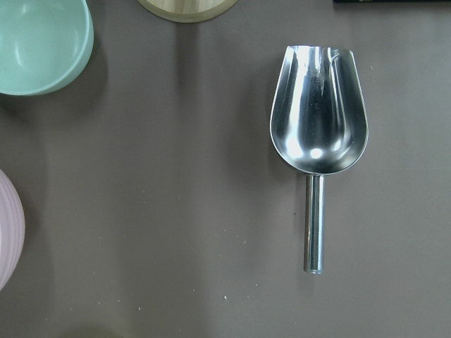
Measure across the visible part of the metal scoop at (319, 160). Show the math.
Physical size ≈ 23.3 cm
Edges: (319, 46), (319, 273)
Size in pixels = 273 − 46 = 227 px
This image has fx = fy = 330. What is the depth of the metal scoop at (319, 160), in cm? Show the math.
Distance from the camera = focal length × physical size / size in pixels = 330 × 23.3 / 227 = 33.9 cm
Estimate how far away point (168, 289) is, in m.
0.365
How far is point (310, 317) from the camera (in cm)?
36.3
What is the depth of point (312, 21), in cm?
36.1
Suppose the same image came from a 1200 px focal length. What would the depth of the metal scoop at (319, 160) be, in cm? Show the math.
Distance from the camera = focal length × physical size / size in pixels = 1200 × 23.3 / 227 = 123.2 cm
